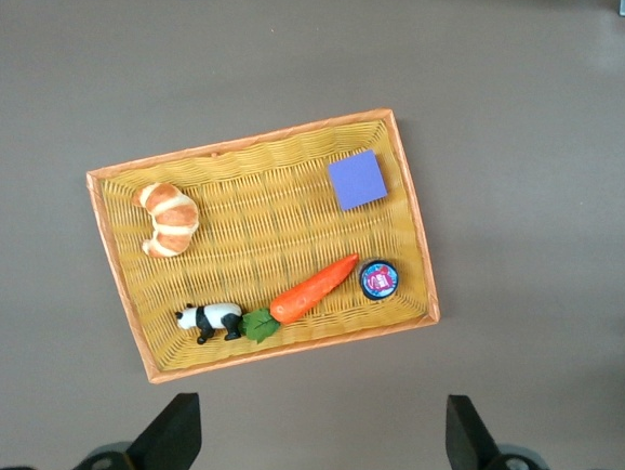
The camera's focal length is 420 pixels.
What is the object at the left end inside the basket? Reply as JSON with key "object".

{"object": "croissant"}

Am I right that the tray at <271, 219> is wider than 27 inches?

nope

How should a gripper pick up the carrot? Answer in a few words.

Grip across its orange middle

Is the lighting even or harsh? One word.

Even

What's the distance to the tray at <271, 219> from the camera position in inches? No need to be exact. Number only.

23

